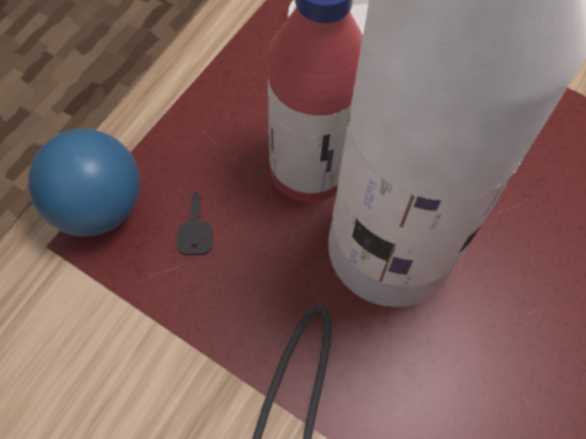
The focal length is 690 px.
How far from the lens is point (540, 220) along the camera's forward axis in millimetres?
497

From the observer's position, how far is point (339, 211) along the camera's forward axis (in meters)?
0.41

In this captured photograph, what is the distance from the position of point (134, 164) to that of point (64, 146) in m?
0.05

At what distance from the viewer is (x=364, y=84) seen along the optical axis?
300mm

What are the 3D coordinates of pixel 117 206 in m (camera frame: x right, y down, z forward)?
(-0.113, -0.009, 0.443)

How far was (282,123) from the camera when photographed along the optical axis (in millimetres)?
421

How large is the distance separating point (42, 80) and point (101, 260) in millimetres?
980

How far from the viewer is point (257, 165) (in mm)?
511

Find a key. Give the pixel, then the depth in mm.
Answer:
[194, 232], 483 mm

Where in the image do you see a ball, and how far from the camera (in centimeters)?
[83, 181], 42.6 centimeters

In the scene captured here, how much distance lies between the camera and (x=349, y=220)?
0.40 meters

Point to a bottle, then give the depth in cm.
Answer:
[313,83], 37.8 cm

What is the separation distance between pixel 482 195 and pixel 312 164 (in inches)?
5.69

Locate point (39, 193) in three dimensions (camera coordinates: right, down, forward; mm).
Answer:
(-159, -16, 432)

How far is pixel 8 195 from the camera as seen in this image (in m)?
1.23

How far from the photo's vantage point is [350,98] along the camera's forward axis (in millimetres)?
396
